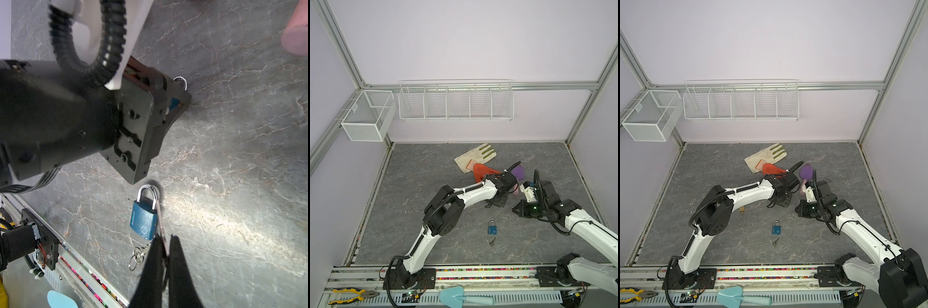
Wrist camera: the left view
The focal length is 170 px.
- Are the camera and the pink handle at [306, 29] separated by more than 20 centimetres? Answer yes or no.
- no
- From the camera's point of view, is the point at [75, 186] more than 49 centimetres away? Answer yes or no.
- no
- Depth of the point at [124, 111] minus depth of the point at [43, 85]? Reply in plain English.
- Depth difference is 2.4 centimetres.
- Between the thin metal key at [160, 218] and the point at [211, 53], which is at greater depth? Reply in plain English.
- The thin metal key at [160, 218] is the farther one.
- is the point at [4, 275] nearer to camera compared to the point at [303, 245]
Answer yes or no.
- no
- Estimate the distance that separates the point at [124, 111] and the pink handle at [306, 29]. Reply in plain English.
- I'd say 12.0 centimetres.
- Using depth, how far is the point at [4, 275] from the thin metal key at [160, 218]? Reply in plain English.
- They're about 77.1 centimetres apart.
